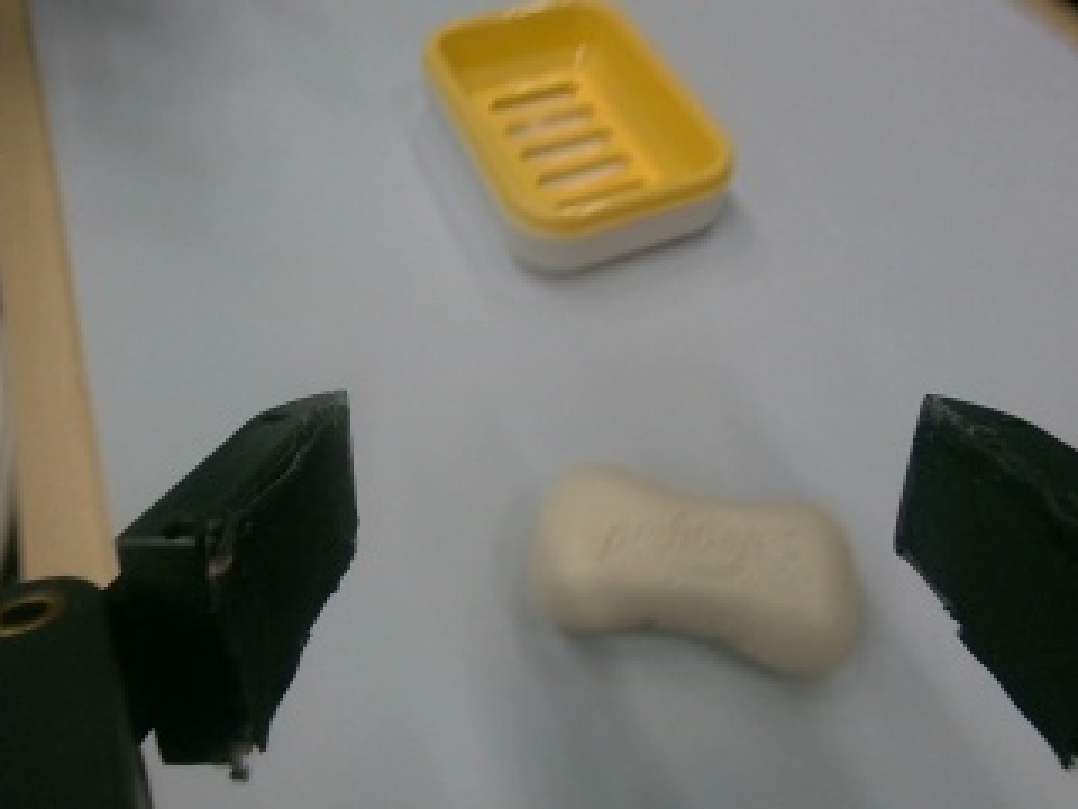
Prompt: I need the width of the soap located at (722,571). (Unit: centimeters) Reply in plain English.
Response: The soap located at (722,571) has a width of 3.8 cm.

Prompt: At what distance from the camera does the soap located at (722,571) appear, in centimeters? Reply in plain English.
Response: The distance from the camera to the soap located at (722,571) is 19.9 cm.

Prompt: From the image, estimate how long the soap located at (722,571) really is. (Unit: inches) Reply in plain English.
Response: The length of the soap located at (722,571) is about 3.6 in.

